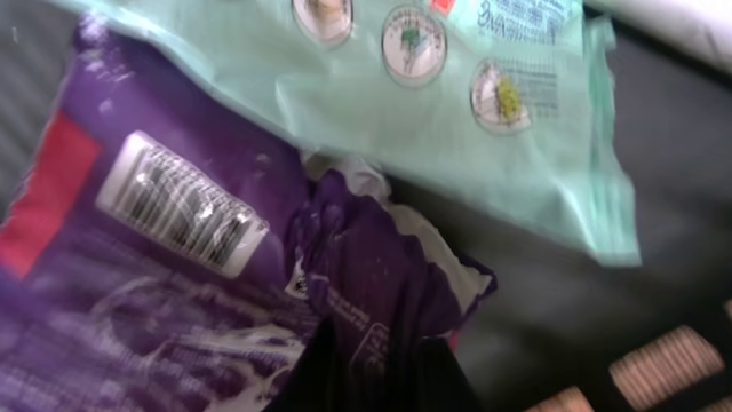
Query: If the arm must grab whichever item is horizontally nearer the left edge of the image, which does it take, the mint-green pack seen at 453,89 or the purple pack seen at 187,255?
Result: the purple pack
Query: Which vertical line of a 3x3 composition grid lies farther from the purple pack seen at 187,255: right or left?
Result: right
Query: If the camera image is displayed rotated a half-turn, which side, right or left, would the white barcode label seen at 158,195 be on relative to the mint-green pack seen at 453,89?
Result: right
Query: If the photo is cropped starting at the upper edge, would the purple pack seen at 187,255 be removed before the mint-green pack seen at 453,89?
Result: no
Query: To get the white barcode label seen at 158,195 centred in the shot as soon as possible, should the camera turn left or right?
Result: left
